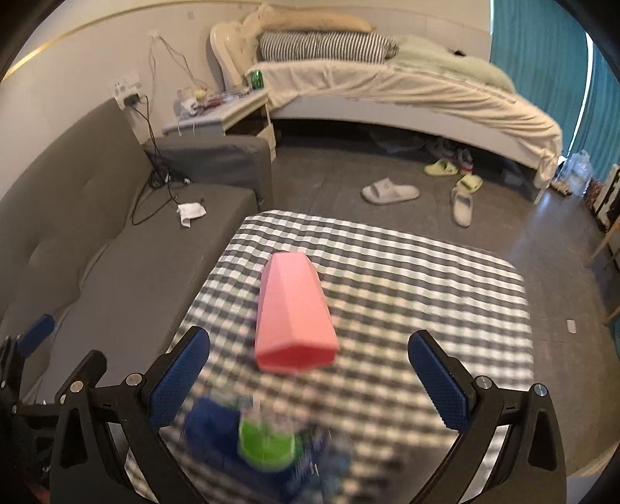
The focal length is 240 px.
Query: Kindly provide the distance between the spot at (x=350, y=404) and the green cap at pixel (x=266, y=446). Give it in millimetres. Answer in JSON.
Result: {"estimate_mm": 90}
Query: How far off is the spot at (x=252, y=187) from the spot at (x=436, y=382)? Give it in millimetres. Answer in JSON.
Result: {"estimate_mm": 748}
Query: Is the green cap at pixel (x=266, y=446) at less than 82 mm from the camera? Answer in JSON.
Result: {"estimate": false}
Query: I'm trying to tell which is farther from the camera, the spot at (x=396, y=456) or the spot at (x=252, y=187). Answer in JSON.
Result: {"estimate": "spot at (x=252, y=187)"}
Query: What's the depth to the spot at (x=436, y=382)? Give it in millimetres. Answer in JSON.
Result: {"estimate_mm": 74}
